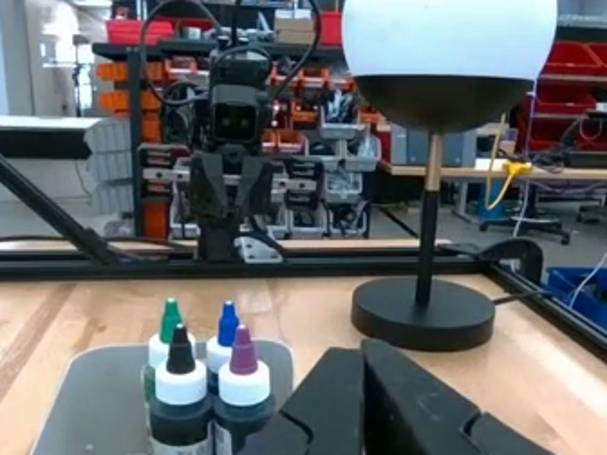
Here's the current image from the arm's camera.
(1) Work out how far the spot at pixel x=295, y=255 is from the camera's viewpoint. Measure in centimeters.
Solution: 81.7 cm
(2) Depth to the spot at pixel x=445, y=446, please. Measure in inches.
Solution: 2.6 in
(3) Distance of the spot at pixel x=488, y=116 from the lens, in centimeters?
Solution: 55.9 cm
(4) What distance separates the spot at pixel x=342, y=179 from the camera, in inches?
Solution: 92.8 in
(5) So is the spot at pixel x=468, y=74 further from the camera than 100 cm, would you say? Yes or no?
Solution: No
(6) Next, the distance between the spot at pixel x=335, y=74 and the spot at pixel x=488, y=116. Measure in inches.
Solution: 72.3 in
